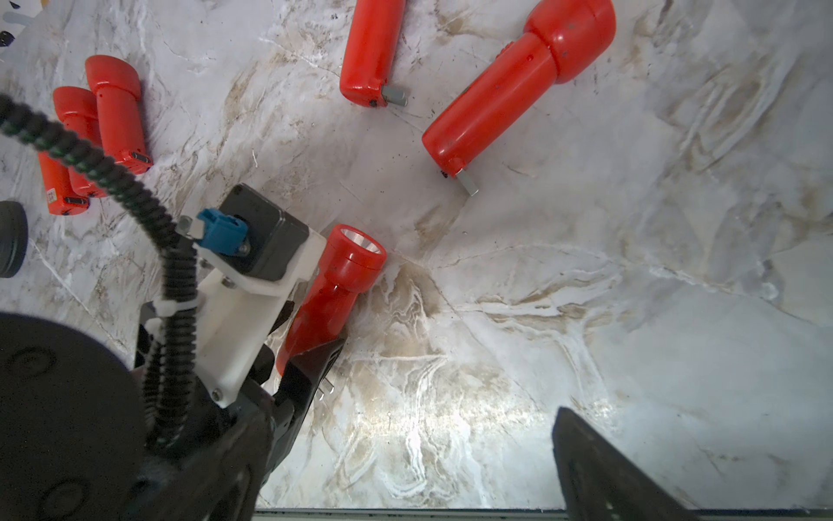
The TCP must translate sideways to align with the red flashlight at <354, 257>, by 0.040 meters left.
